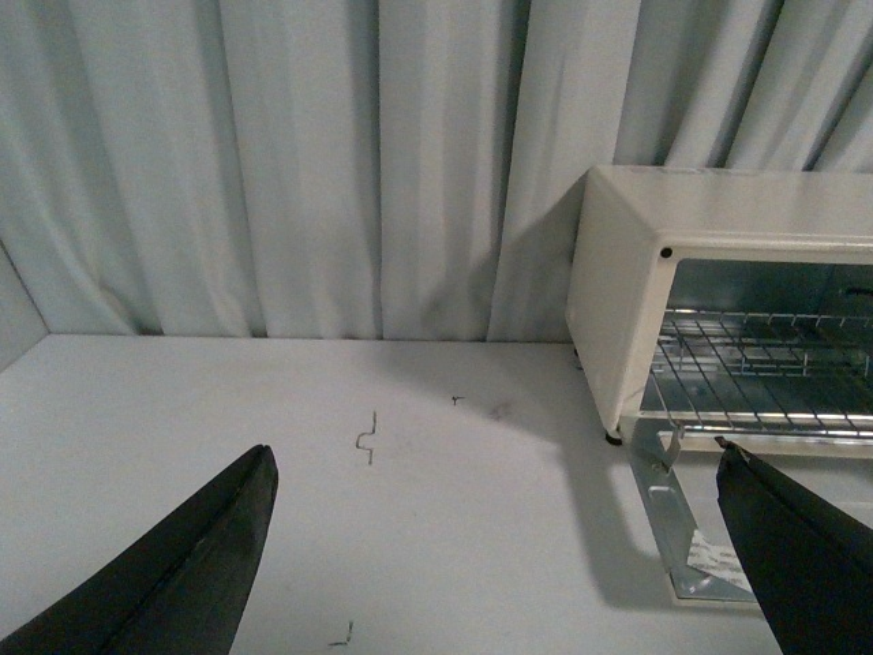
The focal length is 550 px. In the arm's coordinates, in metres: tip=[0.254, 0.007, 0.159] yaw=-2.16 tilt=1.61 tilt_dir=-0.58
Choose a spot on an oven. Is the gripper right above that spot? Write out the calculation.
Oven: at (621, 287)
Spot straight below the gripper: below the image
Gap right in the image ≈ 0.139 m
Gap up in the image ≈ 0.313 m
Image right, in the arm's axes = (cos(yaw), sin(yaw)) = (cos(-2.16), sin(-2.16)) = (-0.556, -0.831)
Image up, in the arm's axes = (-sin(yaw), cos(yaw)) = (0.831, -0.556)
Move = gap right × image right + gap up × image up = 0.139 × (-0.556, -0.831) + 0.313 × (0.831, -0.556) = (0.183, -0.290) m
New position = tip + move = (0.254, 0.007) + (0.183, -0.290) = (0.437, -0.283) m
Length of the move = √(0.183² + (-0.290)²) = 0.343 m
Lined up (within 0.02 m)? 0.343 ≥ 0.02, so no
